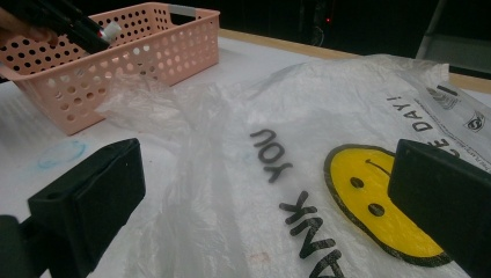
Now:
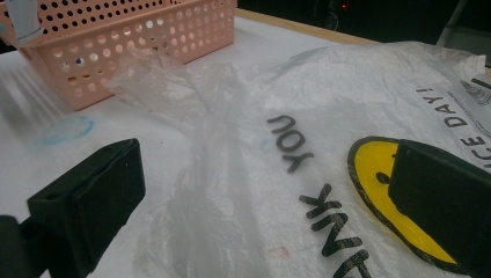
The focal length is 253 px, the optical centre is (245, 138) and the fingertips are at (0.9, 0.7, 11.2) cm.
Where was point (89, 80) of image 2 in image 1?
[81, 106]
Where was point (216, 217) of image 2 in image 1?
[200, 228]
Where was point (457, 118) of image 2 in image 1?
[424, 123]
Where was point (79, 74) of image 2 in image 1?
[71, 101]
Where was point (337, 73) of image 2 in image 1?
[314, 87]
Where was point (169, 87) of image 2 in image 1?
[156, 109]
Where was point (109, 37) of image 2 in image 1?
[99, 65]
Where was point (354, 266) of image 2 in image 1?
[328, 265]
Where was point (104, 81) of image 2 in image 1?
[95, 106]
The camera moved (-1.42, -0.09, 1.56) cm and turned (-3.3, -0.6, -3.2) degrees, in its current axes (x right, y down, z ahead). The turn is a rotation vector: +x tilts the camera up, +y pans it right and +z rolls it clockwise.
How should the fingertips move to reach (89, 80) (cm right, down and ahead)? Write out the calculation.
In image 1: (81, 106)
Lens distortion: small
Corrected for the turn = (81, 106) rotated by (3.3, 0.6, 3.2) degrees = (86, 82)
Disparity in x = 86 - 89 = -3 px, too small to triangulate
Depth by eye ≈ 28.1 cm
Right of the camera ≈ -17.4 cm
Down from the camera ≈ -6.6 cm
Offset = (right, down, depth) - fingertips = (-17.4, -6.6, 28.1) - (0.9, 0.7, 11.2) = (-18.3, -7.3, 16.9) cm
Between the fingers? no
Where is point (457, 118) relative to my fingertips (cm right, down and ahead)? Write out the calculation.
In image 1: (424, 123)
Lens distortion: small
Corrected for the turn = (424, 123) rotated by (3.3, 0.6, 3.2) degrees = (430, 118)
Disparity in x = 430 - 457 = -27 px
Pixels from centre = 430 - 245 = 185 px
Depth = (focal length × move right - pixels from centre × move ahead) / disparity = (253 × (-1.42) - 185 × 1.56) / (-27) = (-359.26 - 288.6) / (-27) = -647.86 / (-27) = 24.0 cm
Right of the camera ≈ 20.5 cm
Down from the camera ≈ -1.9 cm
Offset = (right, down, depth) - fingertips = (20.5, -1.9, 24.0) - (0.9, 0.7, 11.2) = (19.6, -2.6, 12.8) cm
Between the fingers? no
